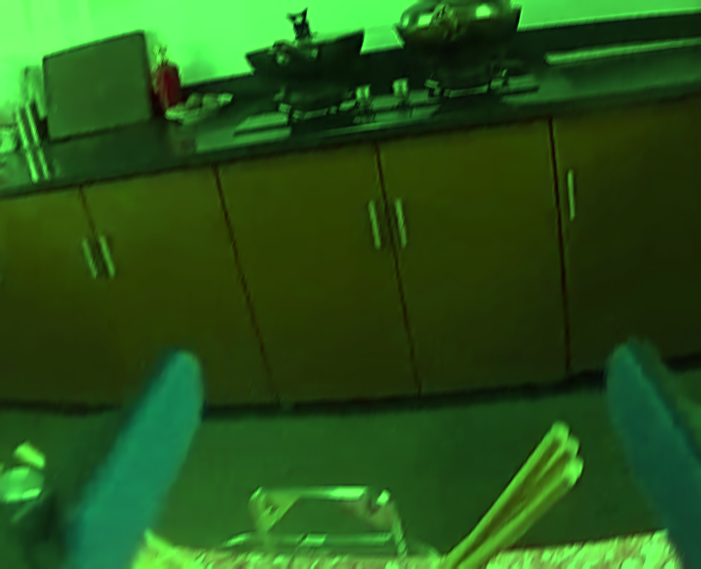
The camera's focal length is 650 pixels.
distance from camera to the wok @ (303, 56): 1.42 m
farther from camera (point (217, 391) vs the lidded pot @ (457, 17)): point (217, 391)
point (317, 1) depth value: 1.74 m
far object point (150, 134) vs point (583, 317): point (150, 134)
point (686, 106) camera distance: 1.19 m
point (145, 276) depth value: 1.57 m
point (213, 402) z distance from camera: 1.72 m
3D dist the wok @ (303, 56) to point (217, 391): 0.89 m
